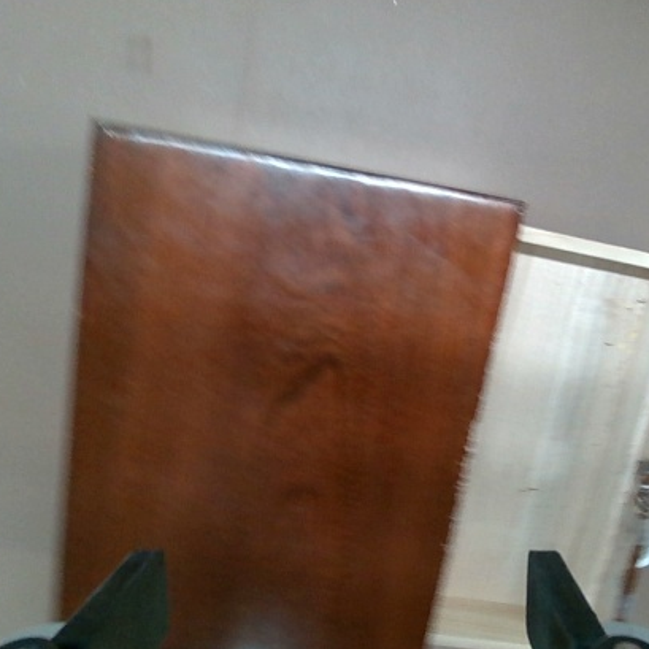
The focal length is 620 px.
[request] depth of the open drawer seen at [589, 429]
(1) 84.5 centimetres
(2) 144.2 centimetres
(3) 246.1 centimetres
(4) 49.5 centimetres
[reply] 4
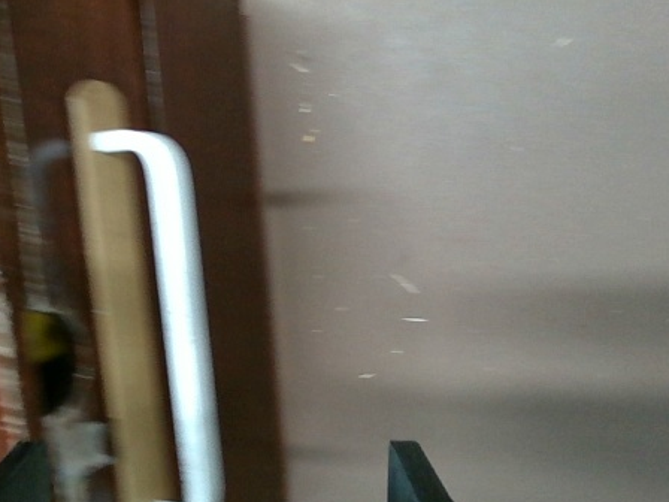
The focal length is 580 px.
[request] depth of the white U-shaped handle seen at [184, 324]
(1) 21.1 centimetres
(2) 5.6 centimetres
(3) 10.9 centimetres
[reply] 1
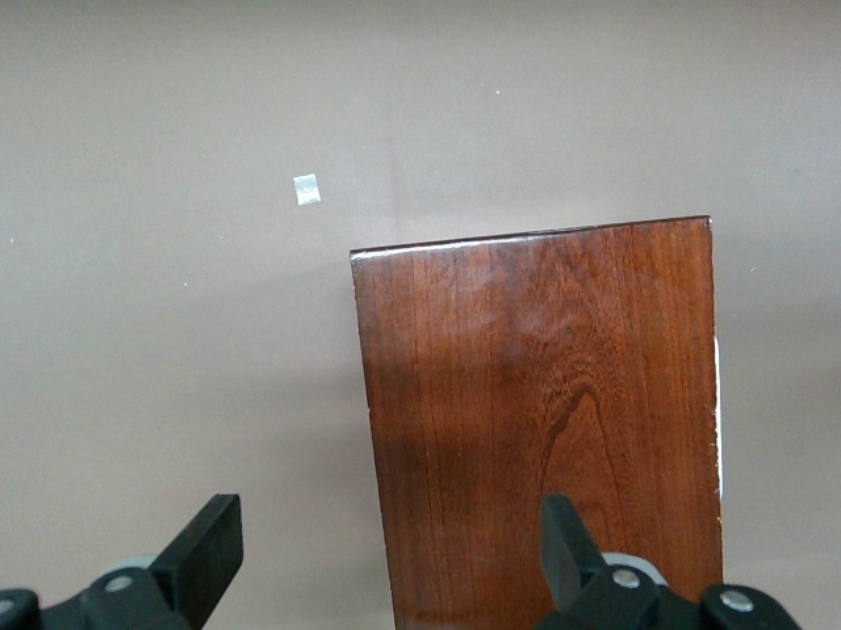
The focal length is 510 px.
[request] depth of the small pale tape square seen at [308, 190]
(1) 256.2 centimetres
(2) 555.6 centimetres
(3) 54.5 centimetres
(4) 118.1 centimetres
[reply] 3
